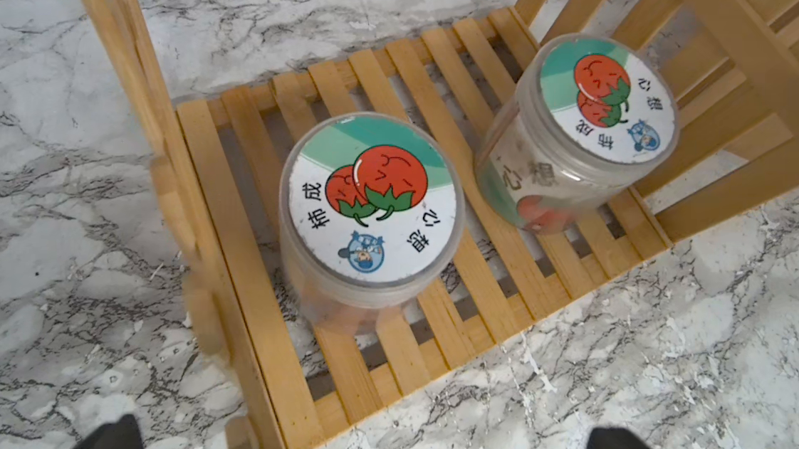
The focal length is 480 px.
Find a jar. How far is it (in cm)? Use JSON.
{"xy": [585, 128], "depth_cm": 24.1}
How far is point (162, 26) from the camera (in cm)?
35.8
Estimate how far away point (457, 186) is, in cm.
21.8
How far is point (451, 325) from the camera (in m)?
0.28
